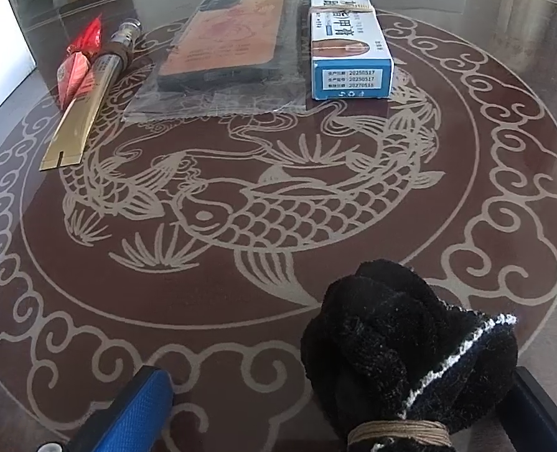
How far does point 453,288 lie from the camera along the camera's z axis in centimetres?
12.4

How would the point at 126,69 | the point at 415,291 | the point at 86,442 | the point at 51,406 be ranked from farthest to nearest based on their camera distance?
1. the point at 126,69
2. the point at 51,406
3. the point at 415,291
4. the point at 86,442

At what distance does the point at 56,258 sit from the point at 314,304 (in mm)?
120

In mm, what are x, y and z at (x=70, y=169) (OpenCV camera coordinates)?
(-119, -34, 194)

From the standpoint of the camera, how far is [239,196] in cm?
16.2

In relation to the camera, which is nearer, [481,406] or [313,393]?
[481,406]

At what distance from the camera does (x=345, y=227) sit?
0.15 m

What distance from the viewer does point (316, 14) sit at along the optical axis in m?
0.22

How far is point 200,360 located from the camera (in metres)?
0.12

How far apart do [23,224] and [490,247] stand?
0.22 meters

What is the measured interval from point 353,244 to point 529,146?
113mm

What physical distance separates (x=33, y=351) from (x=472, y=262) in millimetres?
179

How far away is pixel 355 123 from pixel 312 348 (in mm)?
122

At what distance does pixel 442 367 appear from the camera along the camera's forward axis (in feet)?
0.25

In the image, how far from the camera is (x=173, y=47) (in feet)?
0.77

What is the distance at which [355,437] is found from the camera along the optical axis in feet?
0.25

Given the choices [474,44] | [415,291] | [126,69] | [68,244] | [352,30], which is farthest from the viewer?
[126,69]

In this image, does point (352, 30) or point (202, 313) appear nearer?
point (202, 313)

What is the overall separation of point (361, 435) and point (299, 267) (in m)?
0.07

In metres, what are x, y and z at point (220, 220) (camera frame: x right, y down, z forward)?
(-0.024, -0.002, 0.156)

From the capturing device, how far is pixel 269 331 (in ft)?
0.41

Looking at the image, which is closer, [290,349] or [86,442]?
[86,442]

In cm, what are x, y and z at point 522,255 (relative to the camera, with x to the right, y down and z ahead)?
(9.5, 1.0, 12.8)
